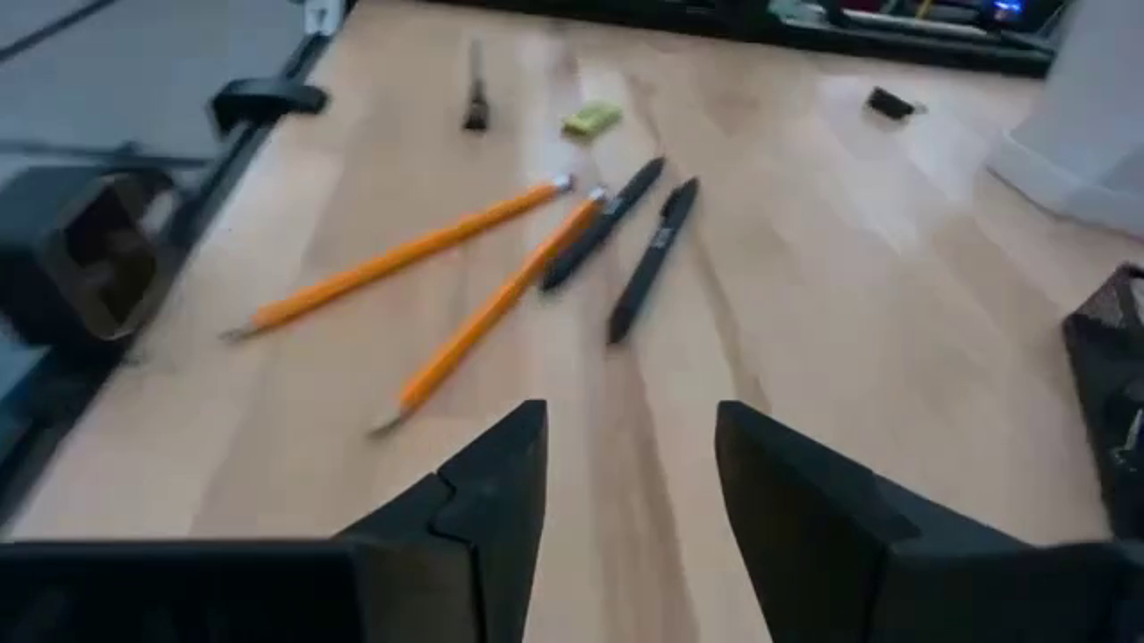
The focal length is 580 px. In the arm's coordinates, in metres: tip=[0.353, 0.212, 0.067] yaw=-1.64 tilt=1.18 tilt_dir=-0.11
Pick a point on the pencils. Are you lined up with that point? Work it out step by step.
Pencils: pixel (476, 325)
Going straight down, the gripper lands at: (584, 591)
Offset right in the image ~ -0.042 m
Offset up in the image ~ 0.097 m
Image right, in the arm's axes = (cos(yaw), sin(yaw)) = (cos(-1.64), sin(-1.64)) = (-0.069, -0.998)
Image up, in the arm's axes = (-sin(yaw), cos(yaw)) = (0.998, -0.069)
Move = offset right * image right + offset up * image up = -0.042 * (-0.069, -0.998) + 0.097 * (0.998, -0.069) = (0.100, 0.035) m
Target = tip + move = (0.353, 0.212) + (0.100, 0.035) = (0.453, 0.247) m
Length of the move = sqrt(0.100**2 + 0.035**2) = 0.106 m
Lined up (within 0.02 m)? 0.106 >= 0.02, so no
